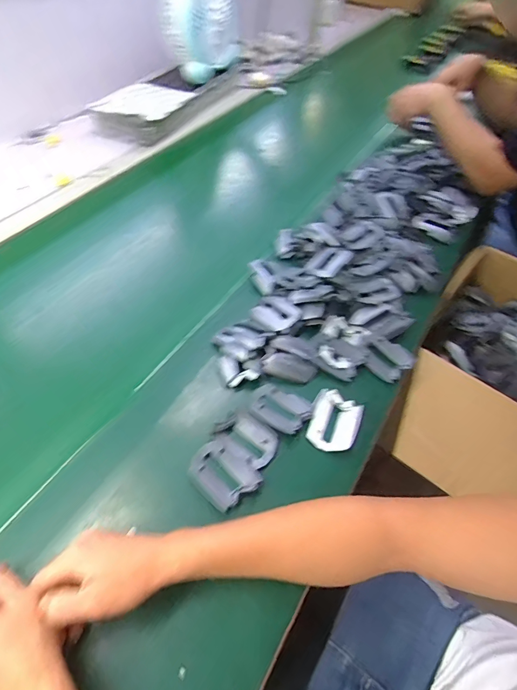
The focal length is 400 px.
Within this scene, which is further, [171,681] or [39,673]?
[171,681]

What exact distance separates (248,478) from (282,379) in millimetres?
149

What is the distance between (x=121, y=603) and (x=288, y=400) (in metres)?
0.295

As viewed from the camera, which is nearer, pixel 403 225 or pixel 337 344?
pixel 337 344

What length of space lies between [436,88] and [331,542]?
3.111ft

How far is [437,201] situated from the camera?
842mm

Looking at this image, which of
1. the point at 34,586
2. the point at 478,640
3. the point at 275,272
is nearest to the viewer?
the point at 34,586

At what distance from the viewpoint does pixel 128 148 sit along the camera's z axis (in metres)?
0.894

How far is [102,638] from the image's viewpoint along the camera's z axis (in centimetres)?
36.4

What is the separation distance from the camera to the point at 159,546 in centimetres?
35.9

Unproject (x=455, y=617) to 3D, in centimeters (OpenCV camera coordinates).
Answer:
(23.5, 32.6, 47.6)

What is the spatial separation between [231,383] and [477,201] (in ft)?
2.469

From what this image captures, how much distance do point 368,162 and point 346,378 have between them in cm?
61.1

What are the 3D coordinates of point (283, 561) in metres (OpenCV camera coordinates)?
(0.024, 0.206, 0.379)

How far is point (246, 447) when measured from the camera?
497mm

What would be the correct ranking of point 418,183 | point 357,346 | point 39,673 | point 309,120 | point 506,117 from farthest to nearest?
1. point 309,120
2. point 506,117
3. point 418,183
4. point 357,346
5. point 39,673

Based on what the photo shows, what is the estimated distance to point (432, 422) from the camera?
598mm

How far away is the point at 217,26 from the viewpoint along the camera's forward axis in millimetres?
936

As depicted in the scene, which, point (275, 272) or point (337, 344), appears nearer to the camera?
point (337, 344)

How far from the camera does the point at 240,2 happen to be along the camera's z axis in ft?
3.803

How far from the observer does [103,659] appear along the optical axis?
35.5 centimetres

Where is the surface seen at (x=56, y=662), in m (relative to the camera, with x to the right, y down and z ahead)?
(-0.161, 0.253, 0.317)

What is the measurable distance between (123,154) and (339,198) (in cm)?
49.4
